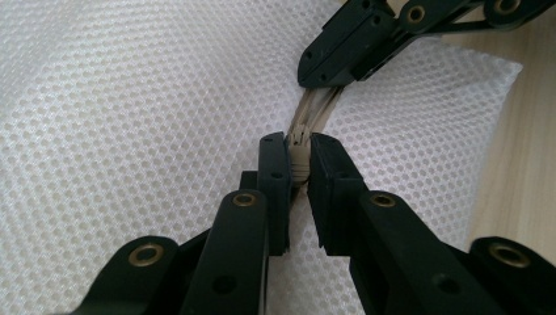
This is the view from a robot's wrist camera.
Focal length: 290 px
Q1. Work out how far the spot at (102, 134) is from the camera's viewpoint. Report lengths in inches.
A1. Its depth is about 4.5 inches.

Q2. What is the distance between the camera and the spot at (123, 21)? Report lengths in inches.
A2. That's 5.1 inches.

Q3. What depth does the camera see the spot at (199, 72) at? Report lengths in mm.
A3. I'd say 127 millimeters.

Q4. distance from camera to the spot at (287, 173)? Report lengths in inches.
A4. Estimated at 3.1 inches.

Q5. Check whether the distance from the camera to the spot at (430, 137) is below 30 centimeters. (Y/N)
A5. Y.

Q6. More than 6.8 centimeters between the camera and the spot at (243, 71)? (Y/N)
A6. Y.

